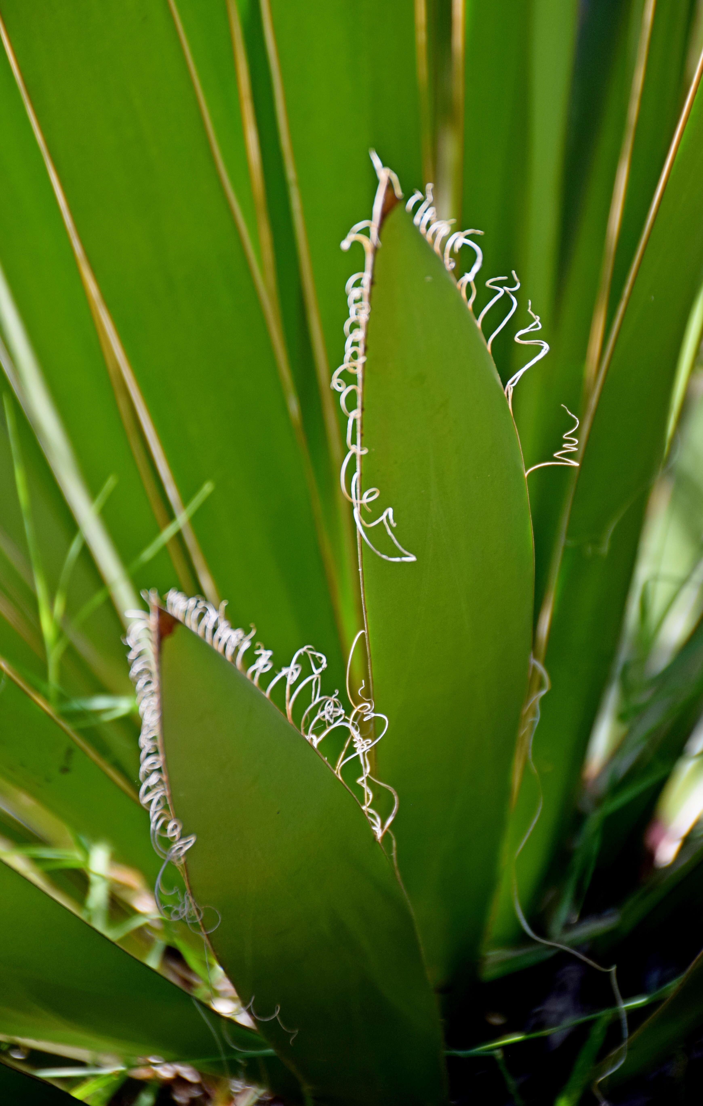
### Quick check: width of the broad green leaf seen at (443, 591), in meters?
0.033

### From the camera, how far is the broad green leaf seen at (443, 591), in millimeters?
213

